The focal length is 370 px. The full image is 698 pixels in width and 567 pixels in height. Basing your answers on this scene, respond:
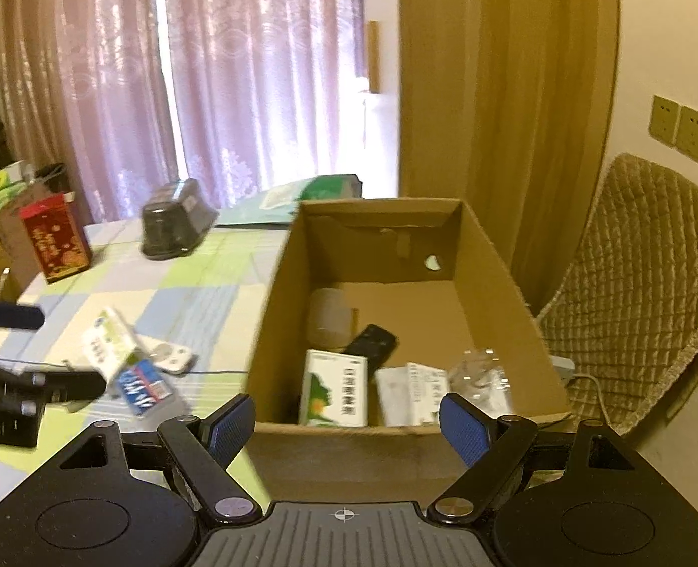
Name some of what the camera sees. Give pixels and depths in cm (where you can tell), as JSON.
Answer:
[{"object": "red carton", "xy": [55, 241], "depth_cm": 53.8}, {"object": "clear wrap", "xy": [482, 380]}, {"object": "dark tub", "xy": [173, 223], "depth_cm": 60.5}, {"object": "cardboard box", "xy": [275, 322], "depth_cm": 31.5}, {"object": "green-and-white pack", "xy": [335, 394], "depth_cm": 32.0}, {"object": "chair cover", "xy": [645, 283], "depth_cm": 52.6}]

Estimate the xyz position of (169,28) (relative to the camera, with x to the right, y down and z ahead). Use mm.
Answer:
(-711, -1049, 1140)

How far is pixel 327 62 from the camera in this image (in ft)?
4.199

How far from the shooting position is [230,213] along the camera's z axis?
728mm

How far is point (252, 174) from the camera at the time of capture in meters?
1.559

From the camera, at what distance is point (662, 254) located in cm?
48.6

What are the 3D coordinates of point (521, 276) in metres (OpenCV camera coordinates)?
(0.447, -0.023, 0.905)

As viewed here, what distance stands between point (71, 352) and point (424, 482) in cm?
49.4

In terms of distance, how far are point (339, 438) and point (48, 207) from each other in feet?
2.135

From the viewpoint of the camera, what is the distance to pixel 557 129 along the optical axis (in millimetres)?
676

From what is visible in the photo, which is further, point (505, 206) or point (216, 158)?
point (216, 158)

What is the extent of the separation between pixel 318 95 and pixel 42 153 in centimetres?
145.4

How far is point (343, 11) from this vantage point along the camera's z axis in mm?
1151

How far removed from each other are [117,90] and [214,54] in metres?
0.457

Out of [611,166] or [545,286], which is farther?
[545,286]

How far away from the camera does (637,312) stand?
539mm

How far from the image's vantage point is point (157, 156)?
4.744 feet

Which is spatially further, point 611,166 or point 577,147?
point 577,147
